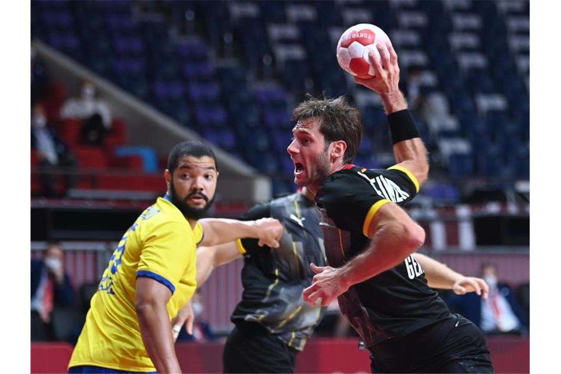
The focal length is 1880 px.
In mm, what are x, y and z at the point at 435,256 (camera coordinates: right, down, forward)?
(1847, 825, 22391)

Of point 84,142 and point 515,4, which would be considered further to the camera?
point 515,4

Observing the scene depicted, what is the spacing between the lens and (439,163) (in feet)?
114

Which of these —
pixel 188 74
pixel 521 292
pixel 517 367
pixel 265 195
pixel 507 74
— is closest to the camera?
pixel 517 367

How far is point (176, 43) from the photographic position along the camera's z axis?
35.3m

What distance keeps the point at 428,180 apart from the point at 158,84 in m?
7.56

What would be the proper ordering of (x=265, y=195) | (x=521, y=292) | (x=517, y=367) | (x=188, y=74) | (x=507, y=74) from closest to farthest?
(x=517, y=367)
(x=521, y=292)
(x=265, y=195)
(x=188, y=74)
(x=507, y=74)

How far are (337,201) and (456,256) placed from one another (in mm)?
15900

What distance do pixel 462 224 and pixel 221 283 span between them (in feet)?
19.9

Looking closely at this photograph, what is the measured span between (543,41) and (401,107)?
2.79 ft

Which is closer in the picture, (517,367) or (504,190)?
(517,367)

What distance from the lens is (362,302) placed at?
797 centimetres

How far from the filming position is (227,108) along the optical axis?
1326 inches

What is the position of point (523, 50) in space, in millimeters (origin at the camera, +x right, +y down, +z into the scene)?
(5486, -3074, 42375)

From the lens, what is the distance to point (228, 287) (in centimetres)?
2130

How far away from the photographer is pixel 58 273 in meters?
18.5

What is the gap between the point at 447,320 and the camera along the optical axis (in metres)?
8.06

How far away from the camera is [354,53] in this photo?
8.69 meters

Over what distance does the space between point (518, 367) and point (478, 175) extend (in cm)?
1666

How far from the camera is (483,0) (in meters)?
43.8

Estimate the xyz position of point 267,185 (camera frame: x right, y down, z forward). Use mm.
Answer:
(-194, -19, 28953)

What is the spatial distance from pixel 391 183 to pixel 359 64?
2.32 feet

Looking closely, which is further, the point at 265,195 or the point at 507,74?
the point at 507,74
